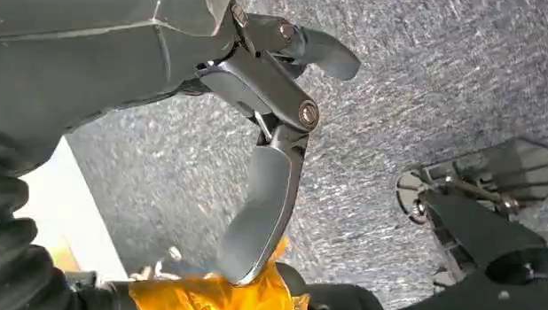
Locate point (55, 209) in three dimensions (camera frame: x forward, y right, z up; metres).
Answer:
(1.222, -0.684, -0.172)

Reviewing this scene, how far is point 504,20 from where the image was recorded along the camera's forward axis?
0.548 meters

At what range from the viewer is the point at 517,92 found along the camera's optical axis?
0.550m

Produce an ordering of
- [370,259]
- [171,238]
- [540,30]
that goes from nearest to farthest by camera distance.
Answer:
1. [540,30]
2. [370,259]
3. [171,238]

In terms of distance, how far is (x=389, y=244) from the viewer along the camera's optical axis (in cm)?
69.8

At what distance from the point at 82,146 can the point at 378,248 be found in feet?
3.400

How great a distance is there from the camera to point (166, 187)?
3.516 ft

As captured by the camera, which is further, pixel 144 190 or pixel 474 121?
pixel 144 190

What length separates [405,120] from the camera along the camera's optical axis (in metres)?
0.653

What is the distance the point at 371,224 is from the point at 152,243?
2.321 ft

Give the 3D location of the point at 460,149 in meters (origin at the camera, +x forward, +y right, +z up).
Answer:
(0.607, 0.301, 0.009)

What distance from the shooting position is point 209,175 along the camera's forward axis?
0.962 meters

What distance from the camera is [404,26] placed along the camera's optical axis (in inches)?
24.92

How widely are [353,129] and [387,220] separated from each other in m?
0.180

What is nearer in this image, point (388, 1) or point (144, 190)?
point (388, 1)

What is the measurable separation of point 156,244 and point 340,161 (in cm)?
66.7

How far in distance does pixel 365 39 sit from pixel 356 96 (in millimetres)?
100

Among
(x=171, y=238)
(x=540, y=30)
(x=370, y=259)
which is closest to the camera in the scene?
(x=540, y=30)

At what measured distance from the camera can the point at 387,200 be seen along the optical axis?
0.690m

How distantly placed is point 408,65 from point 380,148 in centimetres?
14.8

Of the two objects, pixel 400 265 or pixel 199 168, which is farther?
pixel 199 168

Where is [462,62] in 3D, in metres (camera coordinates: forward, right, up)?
(0.589, 0.291, 0.143)

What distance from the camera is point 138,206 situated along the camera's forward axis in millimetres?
1159
